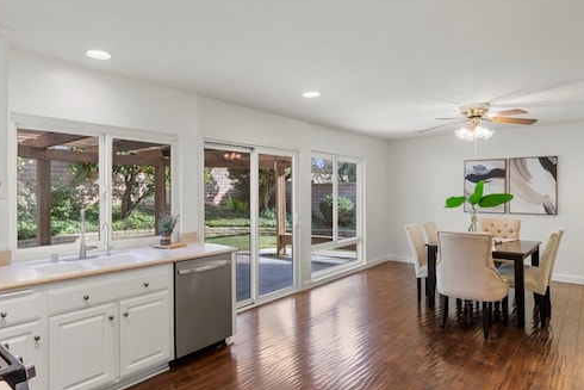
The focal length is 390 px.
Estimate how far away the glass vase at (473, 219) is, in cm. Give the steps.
Edge pixels: (474, 204), (473, 232)
Physical size ~ 32.4 cm
Apparent size = sqrt((474 - 473)**2 + (232 - 204)**2) = 28 px
Distance from the camera = focal length * physical size / apparent size = 390 * 32.4 / 28 = 451.3 cm
